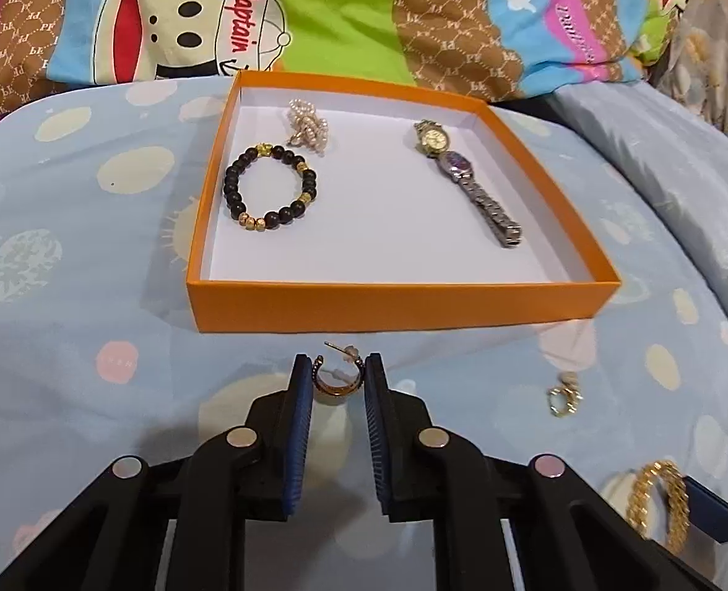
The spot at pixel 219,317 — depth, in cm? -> About 13.6 centimetres.
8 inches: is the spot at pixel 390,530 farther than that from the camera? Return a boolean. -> False
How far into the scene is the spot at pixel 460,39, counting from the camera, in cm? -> About 35.6 centimetres.
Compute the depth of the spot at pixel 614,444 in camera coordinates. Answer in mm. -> About 146 millimetres.
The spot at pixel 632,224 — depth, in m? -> About 0.277 metres.
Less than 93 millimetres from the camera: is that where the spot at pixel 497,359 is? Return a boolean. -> False
